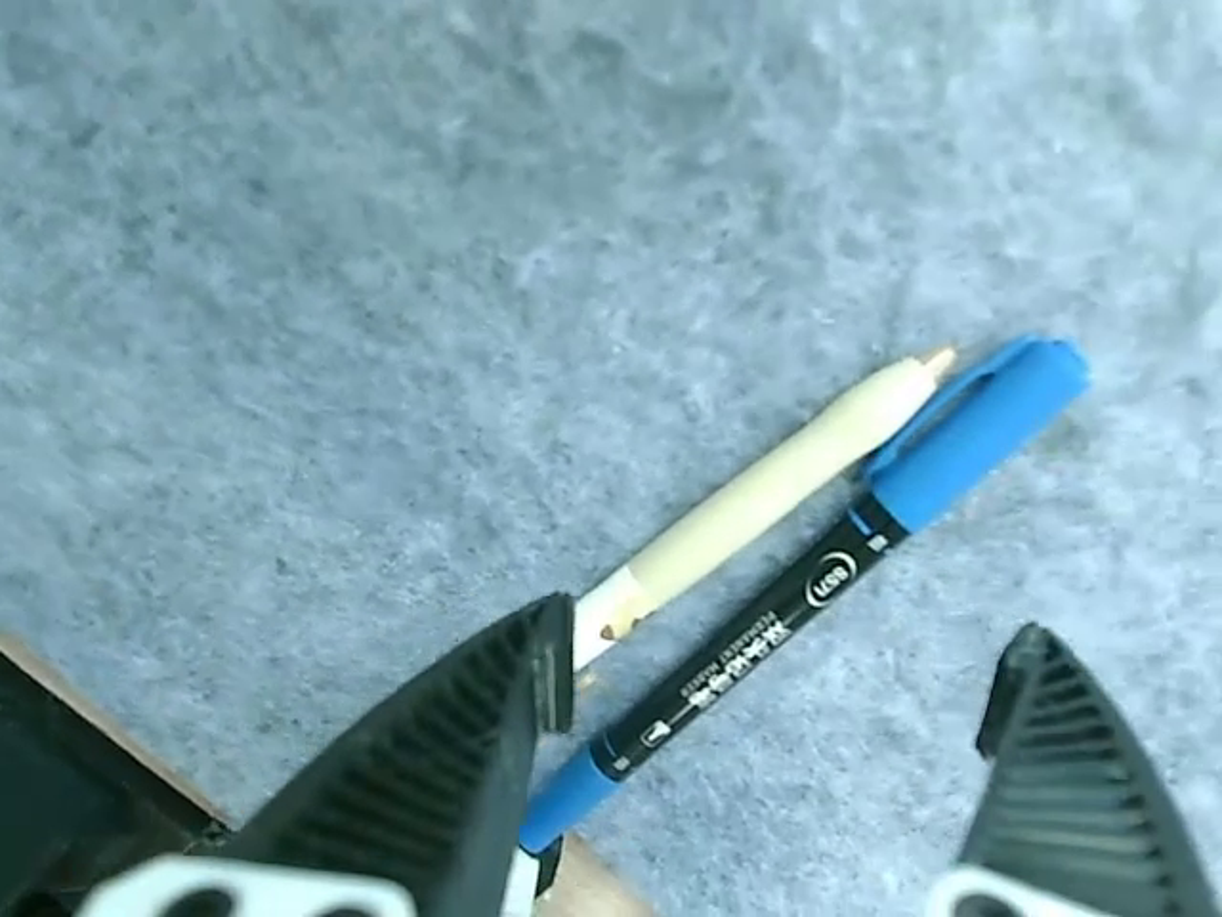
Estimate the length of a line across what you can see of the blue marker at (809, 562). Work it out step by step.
True size ≈ 12.9 cm
Opposite edges: (544, 787), (1067, 344)
Size in the image = √((1067 - 544)² + (787 - 344)²) = 685 px
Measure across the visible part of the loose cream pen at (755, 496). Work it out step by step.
True size ≈ 1.1 cm
Opposite edges: (738, 474), (775, 523)
Size in the image = √((775 - 738)² + (523 - 474)²) = 61 px
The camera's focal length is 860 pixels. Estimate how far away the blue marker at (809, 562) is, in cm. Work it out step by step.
Depth = focal length × true size / size in the image = 860 × 12.9 / 685 = 16.2 cm
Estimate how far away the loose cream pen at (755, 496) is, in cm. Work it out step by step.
Depth = focal length × true size / size in the image = 860 × 1.1 / 61 = 15.5 cm
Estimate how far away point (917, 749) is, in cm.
17.5
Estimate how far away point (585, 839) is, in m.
0.18
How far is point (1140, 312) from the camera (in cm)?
14.9
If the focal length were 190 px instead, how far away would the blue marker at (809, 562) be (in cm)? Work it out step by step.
Depth = focal length × true size / size in the image = 190 × 12.9 / 685 = 3.6 cm
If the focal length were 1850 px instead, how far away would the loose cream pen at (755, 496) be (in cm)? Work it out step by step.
Depth = focal length × true size / size in the image = 1850 × 1.1 / 61 = 33.4 cm
